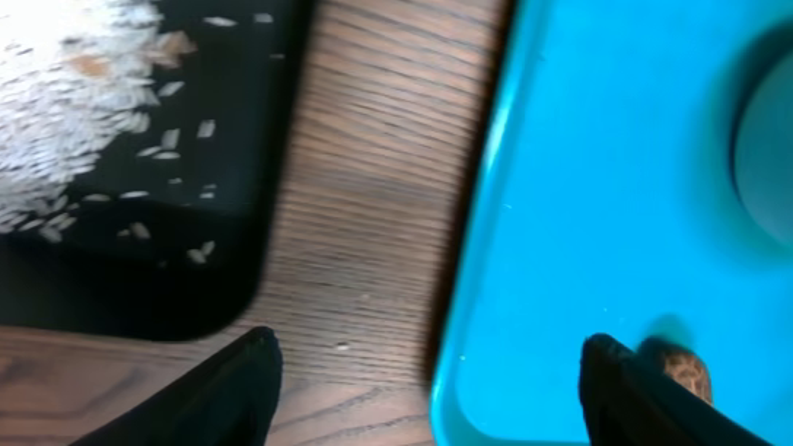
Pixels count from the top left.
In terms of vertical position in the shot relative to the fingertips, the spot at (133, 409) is further down.
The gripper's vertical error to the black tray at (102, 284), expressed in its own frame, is 3 centimeters down.
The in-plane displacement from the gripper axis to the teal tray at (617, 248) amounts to 8 centimeters right and 5 centimeters down.
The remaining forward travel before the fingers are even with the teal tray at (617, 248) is 11 centimeters.
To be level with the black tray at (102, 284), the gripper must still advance 6 centimeters.
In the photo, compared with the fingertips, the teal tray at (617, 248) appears higher.
